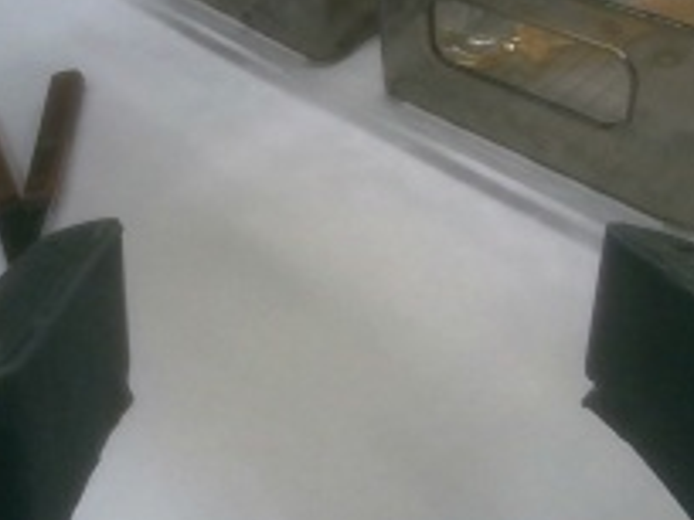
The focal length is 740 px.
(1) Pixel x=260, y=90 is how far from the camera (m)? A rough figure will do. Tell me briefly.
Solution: 0.35 m from the camera.
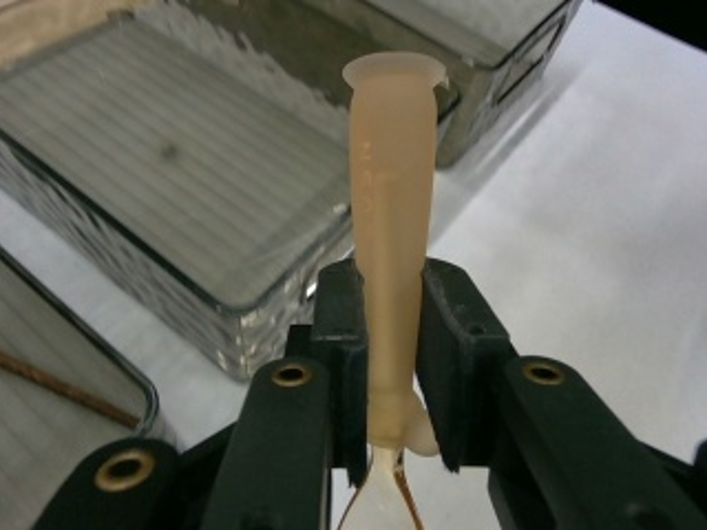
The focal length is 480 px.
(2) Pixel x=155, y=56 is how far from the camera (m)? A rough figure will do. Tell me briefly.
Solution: 0.32 m from the camera.
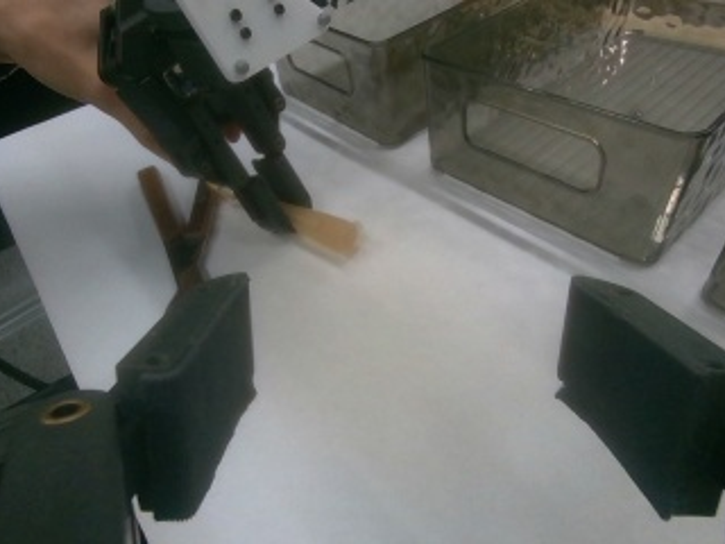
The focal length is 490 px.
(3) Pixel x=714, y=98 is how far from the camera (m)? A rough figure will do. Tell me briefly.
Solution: 0.34 m from the camera.
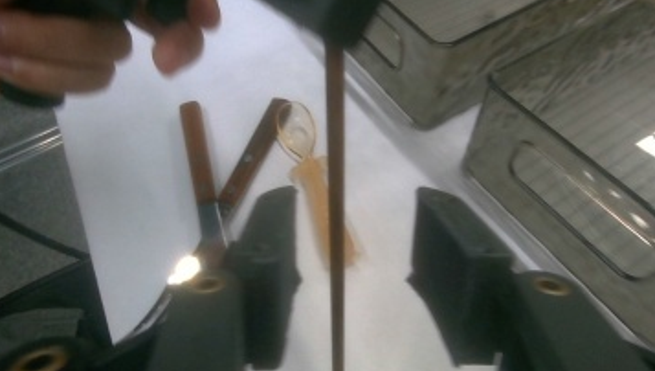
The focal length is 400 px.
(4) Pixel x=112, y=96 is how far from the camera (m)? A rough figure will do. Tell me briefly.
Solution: 0.33 m from the camera.
